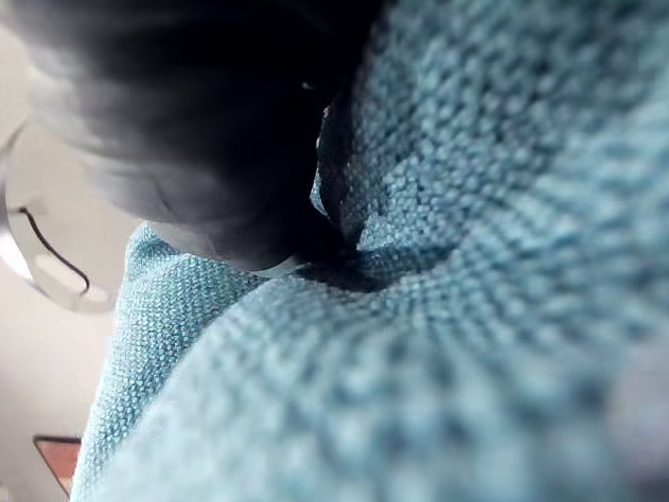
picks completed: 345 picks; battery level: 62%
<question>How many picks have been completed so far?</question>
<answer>345 picks have been completed.</answer>
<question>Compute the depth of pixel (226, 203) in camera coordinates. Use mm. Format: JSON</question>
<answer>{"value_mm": 65}</answer>
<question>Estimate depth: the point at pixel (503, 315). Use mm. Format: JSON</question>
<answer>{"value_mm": 41}</answer>
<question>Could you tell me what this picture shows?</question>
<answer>It's a close-up of woven blue-green fabric with a dark, smooth object against it, and a pale background with a curved shiny shape at the left.</answer>
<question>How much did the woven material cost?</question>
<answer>Can't tell from the photo.</answer>
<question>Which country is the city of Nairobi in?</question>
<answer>Nairobi is in Kenya.</answer>
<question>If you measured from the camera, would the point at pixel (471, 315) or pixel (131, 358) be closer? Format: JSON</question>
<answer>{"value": "point at pixel (471, 315)"}</answer>
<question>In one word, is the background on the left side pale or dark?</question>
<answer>Pale</answer>
